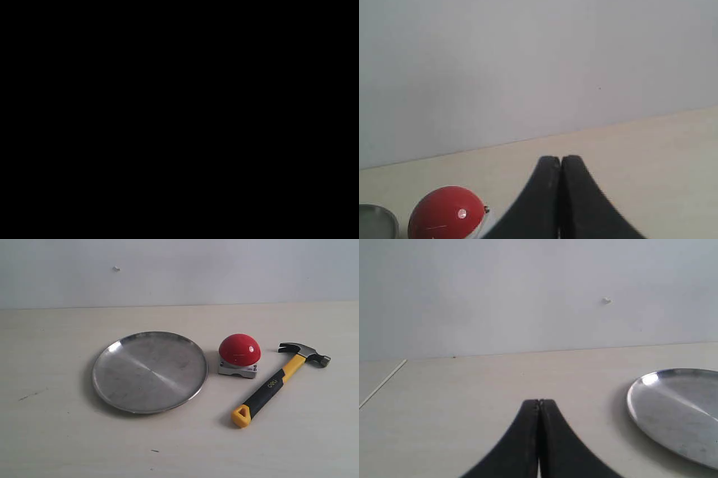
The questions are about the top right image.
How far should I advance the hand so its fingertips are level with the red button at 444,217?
24.0 cm

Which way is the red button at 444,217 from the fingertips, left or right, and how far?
Left: 12.9 cm

